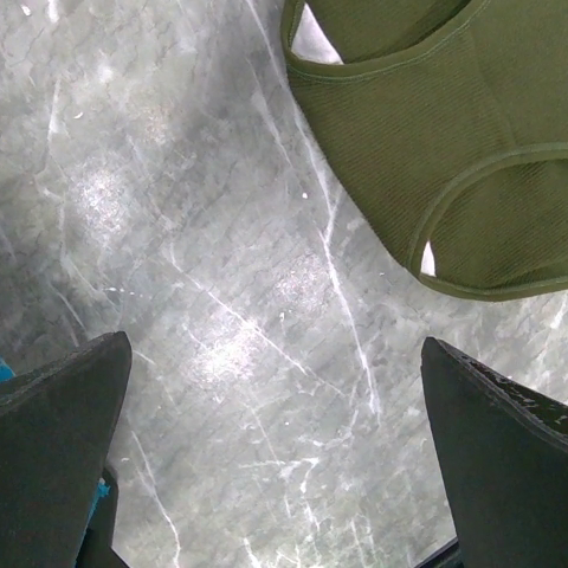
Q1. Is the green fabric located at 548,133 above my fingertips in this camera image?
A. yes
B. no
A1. A.

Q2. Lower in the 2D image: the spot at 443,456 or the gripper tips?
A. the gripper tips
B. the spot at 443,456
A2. B.

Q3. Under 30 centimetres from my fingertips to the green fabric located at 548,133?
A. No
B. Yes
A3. B.

